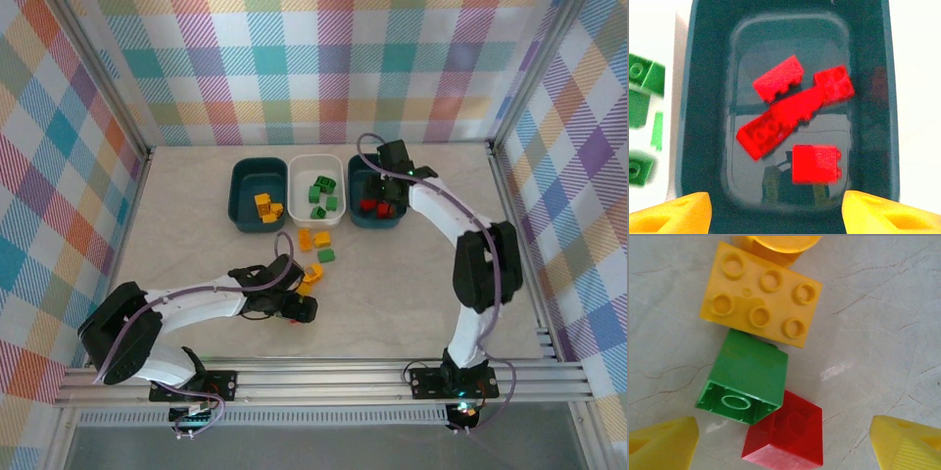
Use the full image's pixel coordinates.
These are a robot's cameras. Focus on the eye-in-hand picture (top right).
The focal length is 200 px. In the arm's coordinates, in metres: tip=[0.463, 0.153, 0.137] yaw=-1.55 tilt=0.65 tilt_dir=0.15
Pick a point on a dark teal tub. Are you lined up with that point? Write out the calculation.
Dark teal tub: pixel (686, 104)
Where the gripper would land if it went straight down: (787, 181)
Error right in the picture ≈ -0.076 m
Error up in the picture ≈ 0.066 m
Picture right, in the arm's axes = (cos(yaw), sin(yaw)) = (cos(-1.55), sin(-1.55)) = (0.021, -1.000)
Picture up, in the arm's axes = (-sin(yaw), cos(yaw)) = (1.000, 0.021)
Move = error right × picture right + error up × picture up = -0.076 × (0.021, -1.000) + 0.066 × (1.000, 0.021) = (0.064, 0.077) m
Goal = tip + move = (0.463, 0.153) + (0.064, 0.077) = (0.527, 0.230) m
Length of the move = √(0.064² + 0.077²) = 0.100 m
Lined up (within 0.02 m)? 0.100 ≥ 0.02, so no
